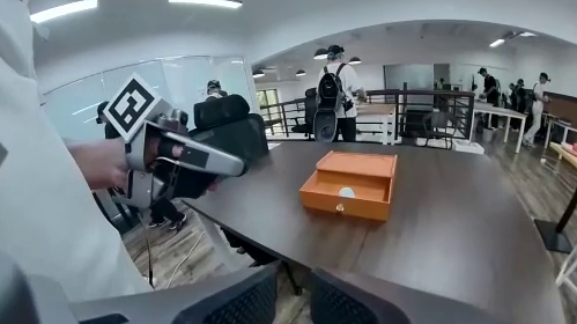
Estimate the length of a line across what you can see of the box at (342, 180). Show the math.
Physical size ≈ 26.6 cm
Edges: (311, 176), (392, 188)
Size in pixels = √((392 - 311)² + (188 - 176)²) = 82 px
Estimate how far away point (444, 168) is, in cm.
55.7
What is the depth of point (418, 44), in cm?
325.1
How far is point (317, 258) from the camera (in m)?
0.360
